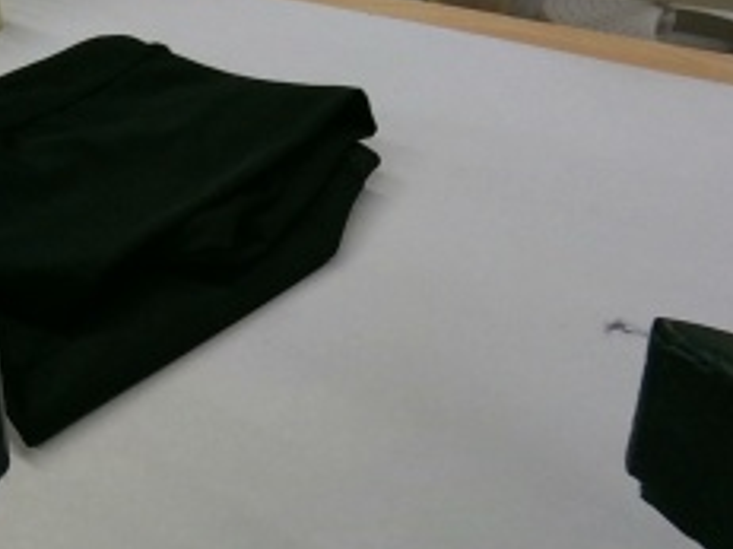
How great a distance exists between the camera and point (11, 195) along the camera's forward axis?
0.240 metres

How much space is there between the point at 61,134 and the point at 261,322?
126mm

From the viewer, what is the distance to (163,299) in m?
0.223

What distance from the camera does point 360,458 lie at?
0.194 metres

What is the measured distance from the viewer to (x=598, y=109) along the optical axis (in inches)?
14.37

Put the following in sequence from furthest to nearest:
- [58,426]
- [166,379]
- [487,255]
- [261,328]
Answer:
[487,255]
[261,328]
[166,379]
[58,426]

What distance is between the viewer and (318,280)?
25.2cm

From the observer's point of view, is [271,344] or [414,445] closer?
[414,445]

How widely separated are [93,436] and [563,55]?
0.338 metres

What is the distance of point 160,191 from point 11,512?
0.121m

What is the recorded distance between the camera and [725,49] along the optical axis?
187.1 centimetres

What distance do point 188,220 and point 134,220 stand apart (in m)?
0.018

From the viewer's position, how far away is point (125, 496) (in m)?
0.178

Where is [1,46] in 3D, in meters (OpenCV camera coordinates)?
(-0.230, -0.145, 0.408)

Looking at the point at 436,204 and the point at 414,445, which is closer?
the point at 414,445

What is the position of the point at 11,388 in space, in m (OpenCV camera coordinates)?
(-0.108, 0.035, 0.195)

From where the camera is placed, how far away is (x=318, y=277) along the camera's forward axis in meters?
0.254

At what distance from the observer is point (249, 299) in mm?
236

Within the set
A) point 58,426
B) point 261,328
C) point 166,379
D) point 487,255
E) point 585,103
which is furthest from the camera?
point 585,103

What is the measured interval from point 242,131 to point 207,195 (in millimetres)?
45

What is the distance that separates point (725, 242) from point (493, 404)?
128 millimetres

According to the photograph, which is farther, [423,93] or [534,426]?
[423,93]

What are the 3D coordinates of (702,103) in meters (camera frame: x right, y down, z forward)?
(0.163, -0.084, 0.375)
